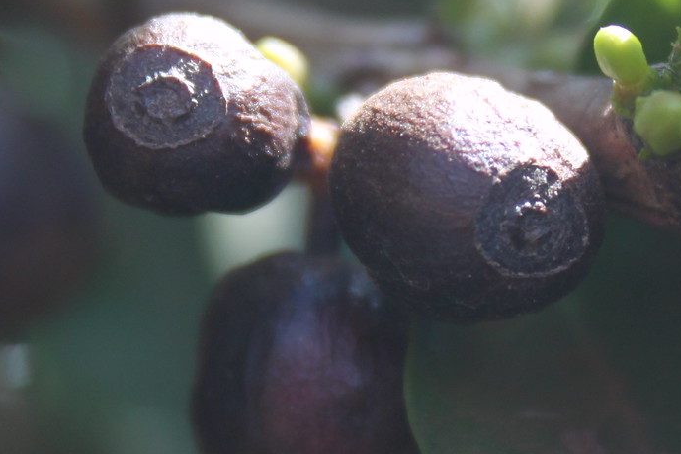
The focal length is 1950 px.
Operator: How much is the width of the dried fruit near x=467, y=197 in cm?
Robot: 1.2 centimetres.
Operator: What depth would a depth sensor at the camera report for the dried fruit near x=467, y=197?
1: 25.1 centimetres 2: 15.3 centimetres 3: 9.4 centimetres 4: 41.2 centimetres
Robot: 3
